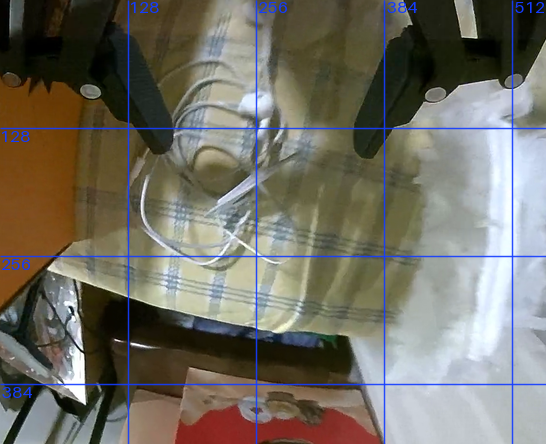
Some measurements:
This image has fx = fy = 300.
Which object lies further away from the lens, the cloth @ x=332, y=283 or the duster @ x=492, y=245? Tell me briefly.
The cloth sits farther back.
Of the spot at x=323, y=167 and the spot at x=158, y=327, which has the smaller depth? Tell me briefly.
Pretty sure it's the spot at x=323, y=167.
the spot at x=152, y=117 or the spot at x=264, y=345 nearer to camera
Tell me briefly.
Should be the spot at x=152, y=117.
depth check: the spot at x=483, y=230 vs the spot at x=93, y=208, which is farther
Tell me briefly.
The farther one is the spot at x=93, y=208.
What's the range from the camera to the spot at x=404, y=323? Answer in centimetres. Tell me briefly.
Maybe 14.3 cm.
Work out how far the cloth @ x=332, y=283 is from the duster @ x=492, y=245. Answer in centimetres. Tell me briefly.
About 10.0 cm.
